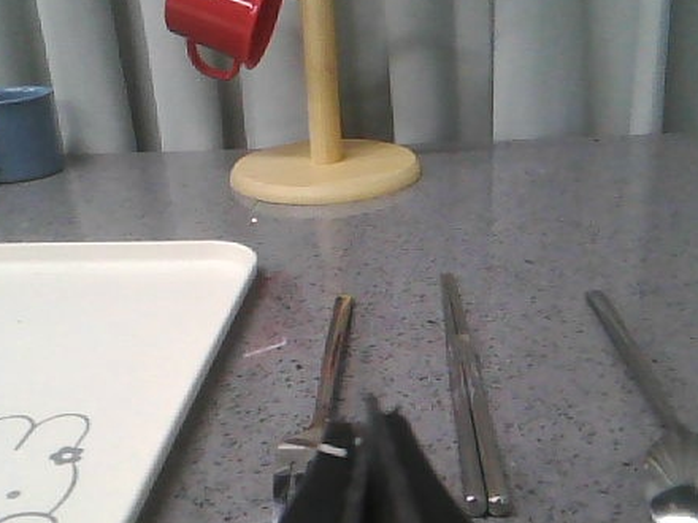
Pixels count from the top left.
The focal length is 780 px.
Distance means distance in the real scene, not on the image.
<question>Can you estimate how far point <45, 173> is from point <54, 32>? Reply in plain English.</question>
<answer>It comes to 5.1 inches.</answer>
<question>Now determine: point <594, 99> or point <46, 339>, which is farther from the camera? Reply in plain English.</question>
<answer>Point <594, 99> is deeper.</answer>
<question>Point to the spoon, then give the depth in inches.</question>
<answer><678, 444>, 10.7 inches</answer>
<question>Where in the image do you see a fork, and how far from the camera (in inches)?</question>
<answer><324, 381>, 12.7 inches</answer>
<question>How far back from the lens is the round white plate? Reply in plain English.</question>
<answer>I can't spot any round white plate.</answer>
